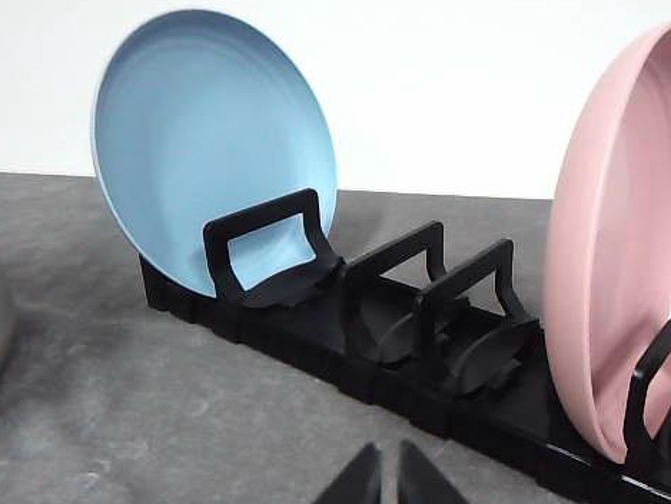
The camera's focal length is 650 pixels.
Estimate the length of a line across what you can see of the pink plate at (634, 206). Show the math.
Actual size: about 16.8 cm
Edges: (603, 452), (656, 29)
Size in the image = sqrt((656 - 603)^2 + (452 - 29)^2) = 426 px
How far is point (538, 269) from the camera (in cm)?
54.7
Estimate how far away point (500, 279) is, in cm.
40.3
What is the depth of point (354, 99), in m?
0.69
